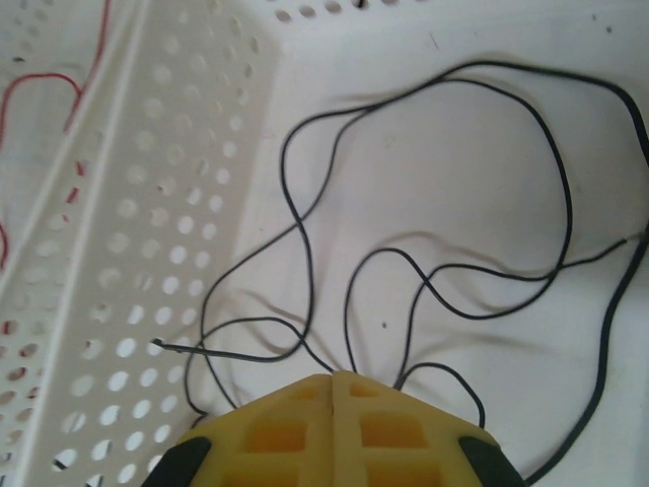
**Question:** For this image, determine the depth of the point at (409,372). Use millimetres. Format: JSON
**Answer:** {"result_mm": 169}

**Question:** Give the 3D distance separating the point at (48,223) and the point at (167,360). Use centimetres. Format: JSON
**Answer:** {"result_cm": 8}

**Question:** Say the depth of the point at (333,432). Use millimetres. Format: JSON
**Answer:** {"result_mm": 65}

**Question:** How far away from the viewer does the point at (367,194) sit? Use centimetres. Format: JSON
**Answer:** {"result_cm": 19}

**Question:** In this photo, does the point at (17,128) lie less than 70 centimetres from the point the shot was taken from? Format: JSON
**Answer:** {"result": true}

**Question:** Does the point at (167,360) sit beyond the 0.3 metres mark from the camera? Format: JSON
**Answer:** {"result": false}

